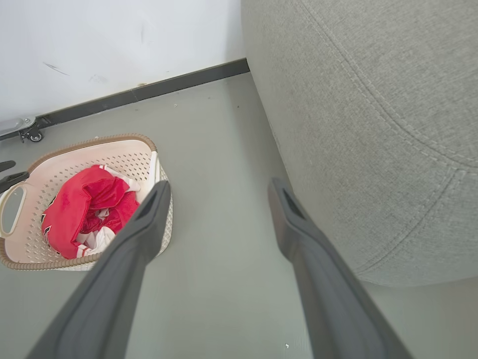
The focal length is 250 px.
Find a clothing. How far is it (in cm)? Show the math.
Location: (93, 206)
Opposite edges: (56, 250), (119, 173)
Span in pixels = sqrt((119 - 56)^2 + (250 - 173)^2) = 99 px
True span ≈ 19.0 cm
Depth = focal length * true span / span in pixels = 250 * 19.0 / 99 = 48.0 cm
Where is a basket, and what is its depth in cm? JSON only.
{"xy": [124, 151], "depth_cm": 49.2}
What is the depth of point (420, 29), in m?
0.174
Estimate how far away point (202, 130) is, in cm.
63.8
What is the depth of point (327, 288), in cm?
6.1
